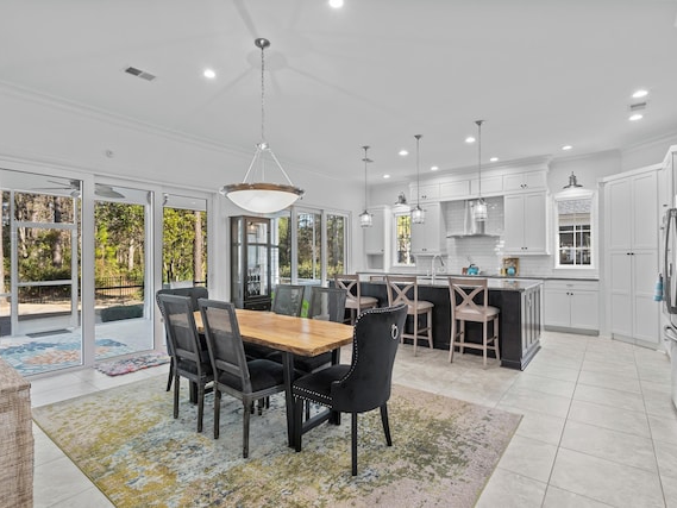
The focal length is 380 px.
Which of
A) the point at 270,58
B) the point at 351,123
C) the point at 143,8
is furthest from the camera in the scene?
the point at 351,123

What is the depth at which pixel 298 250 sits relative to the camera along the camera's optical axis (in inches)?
266

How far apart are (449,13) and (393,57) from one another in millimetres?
637

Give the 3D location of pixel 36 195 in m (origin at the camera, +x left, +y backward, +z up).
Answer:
(3.09, -3.84, 0.60)

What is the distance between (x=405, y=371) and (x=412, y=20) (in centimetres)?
328

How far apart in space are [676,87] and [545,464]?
3.74 meters

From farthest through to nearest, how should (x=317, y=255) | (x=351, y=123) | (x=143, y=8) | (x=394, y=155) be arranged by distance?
1. (x=317, y=255)
2. (x=394, y=155)
3. (x=351, y=123)
4. (x=143, y=8)

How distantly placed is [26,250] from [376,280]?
4047 mm

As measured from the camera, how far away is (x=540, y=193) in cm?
620

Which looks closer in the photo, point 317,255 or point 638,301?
point 638,301

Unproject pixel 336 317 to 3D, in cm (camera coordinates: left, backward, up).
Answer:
(2, -332, -56)

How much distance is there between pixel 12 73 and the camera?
3.27 m

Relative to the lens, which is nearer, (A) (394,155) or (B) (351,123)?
(B) (351,123)

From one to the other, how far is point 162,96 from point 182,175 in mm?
1290

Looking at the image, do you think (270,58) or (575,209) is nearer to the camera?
(270,58)

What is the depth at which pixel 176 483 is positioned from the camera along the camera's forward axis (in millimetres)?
2122

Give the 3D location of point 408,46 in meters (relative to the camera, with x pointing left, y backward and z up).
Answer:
(-0.54, -2.89, 1.60)

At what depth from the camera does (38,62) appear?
3.10 metres

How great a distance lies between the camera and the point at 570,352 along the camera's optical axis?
4798mm

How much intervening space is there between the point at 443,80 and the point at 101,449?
13.0 ft

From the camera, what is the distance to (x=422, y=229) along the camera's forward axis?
7.52 meters

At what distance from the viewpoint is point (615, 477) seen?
7.08ft

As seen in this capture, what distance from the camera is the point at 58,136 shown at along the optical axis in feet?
12.6
